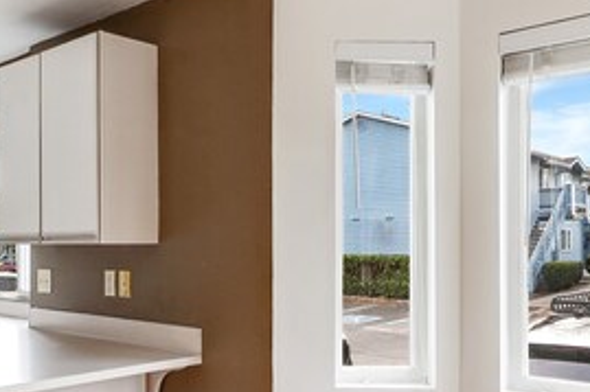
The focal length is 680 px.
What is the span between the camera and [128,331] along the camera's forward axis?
270 centimetres

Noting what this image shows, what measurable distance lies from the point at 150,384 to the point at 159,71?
1240 millimetres

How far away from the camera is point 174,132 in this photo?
8.67 feet

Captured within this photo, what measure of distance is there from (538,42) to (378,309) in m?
0.98

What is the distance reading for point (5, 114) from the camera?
9.18ft

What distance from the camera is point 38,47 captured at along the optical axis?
3214mm

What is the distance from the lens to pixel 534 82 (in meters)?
2.42

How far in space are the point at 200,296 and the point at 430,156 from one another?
0.95 metres

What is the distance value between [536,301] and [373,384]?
0.59 metres

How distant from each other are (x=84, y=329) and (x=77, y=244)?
1.39 ft

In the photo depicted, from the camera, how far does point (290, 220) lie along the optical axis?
2.34 metres

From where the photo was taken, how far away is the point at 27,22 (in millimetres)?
2944

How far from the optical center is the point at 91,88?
8.14ft

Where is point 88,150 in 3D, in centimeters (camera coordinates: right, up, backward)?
(-78, 17, -247)

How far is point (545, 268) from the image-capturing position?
2.40 metres

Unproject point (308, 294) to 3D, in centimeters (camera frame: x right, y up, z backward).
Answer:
(3, -34, -232)

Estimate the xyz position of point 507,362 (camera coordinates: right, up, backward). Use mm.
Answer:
(681, -560, -2352)

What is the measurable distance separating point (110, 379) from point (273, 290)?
72 cm
